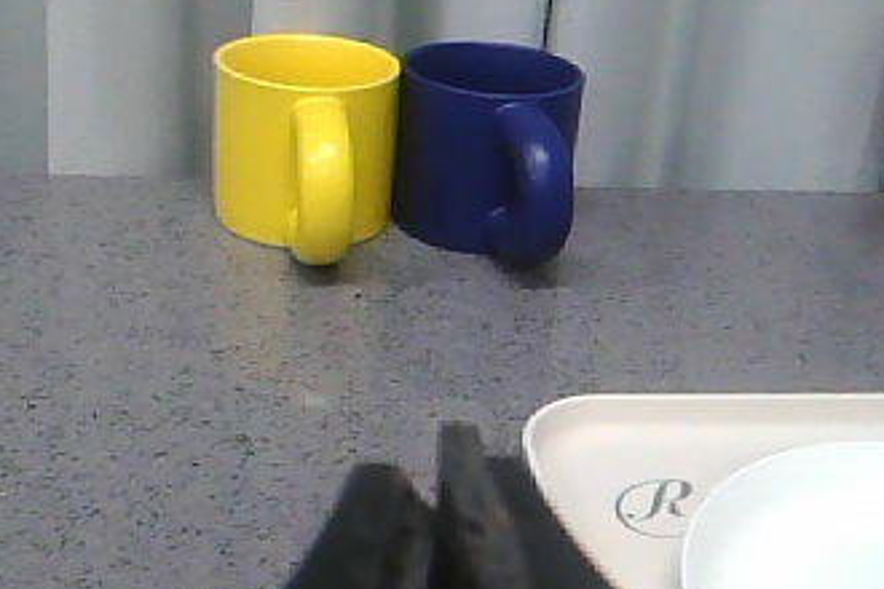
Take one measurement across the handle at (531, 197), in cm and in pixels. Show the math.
Actual size: about 7.1 cm
Endpoints: (526, 264), (539, 107)
Size in the image = sqrt((539 - 526)^2 + (264 - 107)^2) = 158 px
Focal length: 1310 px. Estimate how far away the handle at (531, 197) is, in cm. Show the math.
Depth = focal length * actual size / size in the image = 1310 * 7.1 / 158 = 58.9 cm
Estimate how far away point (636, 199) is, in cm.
71.1
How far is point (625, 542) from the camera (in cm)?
43.0
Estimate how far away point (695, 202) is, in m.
0.712
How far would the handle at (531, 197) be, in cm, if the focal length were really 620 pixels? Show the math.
Depth = focal length * actual size / size in the image = 620 * 7.1 / 158 = 27.9 cm
